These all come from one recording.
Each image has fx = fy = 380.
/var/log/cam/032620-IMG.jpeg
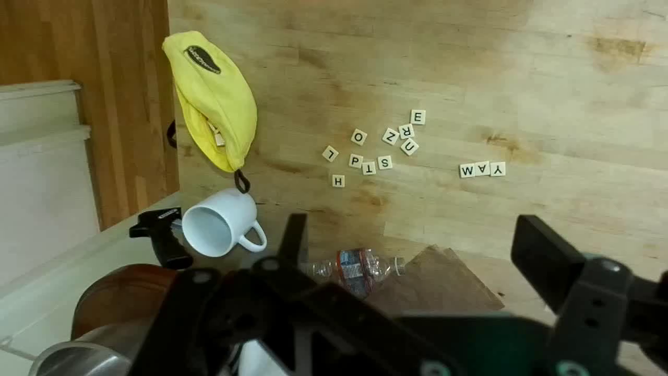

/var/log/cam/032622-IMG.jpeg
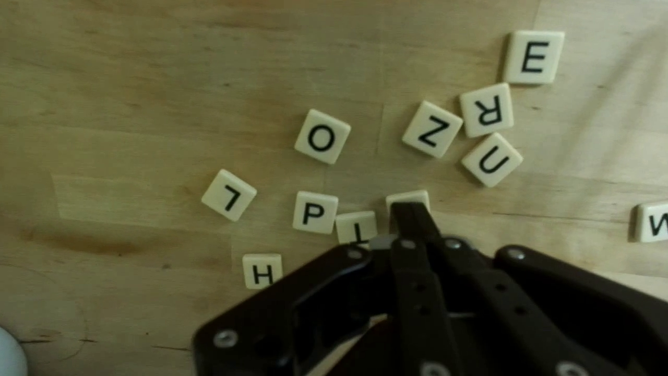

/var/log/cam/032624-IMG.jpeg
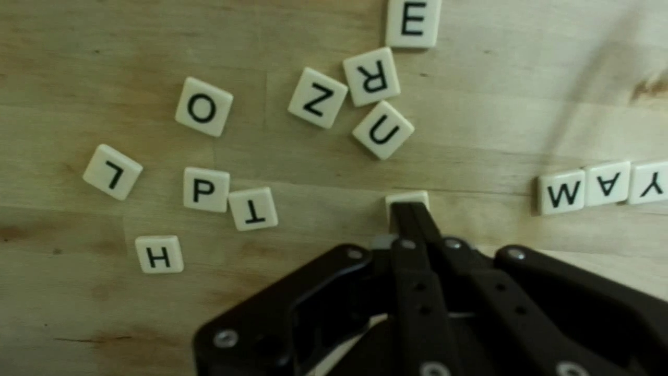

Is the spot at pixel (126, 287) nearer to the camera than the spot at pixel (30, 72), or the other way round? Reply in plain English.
Checking the spot at pixel (30, 72) against the spot at pixel (126, 287), the one with less depth is the spot at pixel (30, 72).

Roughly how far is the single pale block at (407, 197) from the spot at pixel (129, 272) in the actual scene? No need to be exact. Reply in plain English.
The distance from the single pale block at (407, 197) to the spot at pixel (129, 272) is 14 cm.

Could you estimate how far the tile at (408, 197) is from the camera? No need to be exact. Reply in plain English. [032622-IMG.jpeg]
The scene depth at the tile at (408, 197) is 17 cm.

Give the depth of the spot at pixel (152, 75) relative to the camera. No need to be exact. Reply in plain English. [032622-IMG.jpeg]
The spot at pixel (152, 75) is at a depth of 15 cm.

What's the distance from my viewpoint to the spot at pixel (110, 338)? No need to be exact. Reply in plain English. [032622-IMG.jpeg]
In camera coordinates, the spot at pixel (110, 338) has a depth of 21 cm.

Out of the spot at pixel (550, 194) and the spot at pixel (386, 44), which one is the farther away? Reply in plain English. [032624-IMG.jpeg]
Between the spot at pixel (550, 194) and the spot at pixel (386, 44), the one lying at greater depth is the spot at pixel (550, 194).

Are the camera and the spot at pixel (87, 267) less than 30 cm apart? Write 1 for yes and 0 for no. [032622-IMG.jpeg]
1

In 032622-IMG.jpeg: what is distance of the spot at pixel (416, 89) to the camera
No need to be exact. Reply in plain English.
From where the picture was taken, the spot at pixel (416, 89) is about 15 cm away.

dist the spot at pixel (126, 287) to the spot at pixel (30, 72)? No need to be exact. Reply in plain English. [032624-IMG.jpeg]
A string stretched from the spot at pixel (126, 287) to the spot at pixel (30, 72) would measure 10 cm.

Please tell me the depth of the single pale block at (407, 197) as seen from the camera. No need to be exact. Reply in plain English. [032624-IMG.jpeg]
The single pale block at (407, 197) appears at a camera distance of 17 cm.

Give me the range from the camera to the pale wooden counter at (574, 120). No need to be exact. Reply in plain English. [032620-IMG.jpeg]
Measured from the camera, the pale wooden counter at (574, 120) is 47 cm away.

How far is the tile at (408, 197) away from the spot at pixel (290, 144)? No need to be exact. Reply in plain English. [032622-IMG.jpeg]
The distance from the tile at (408, 197) to the spot at pixel (290, 144) is 6 cm.

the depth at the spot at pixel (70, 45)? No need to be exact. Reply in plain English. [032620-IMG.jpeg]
The scene depth at the spot at pixel (70, 45) is 168 cm.

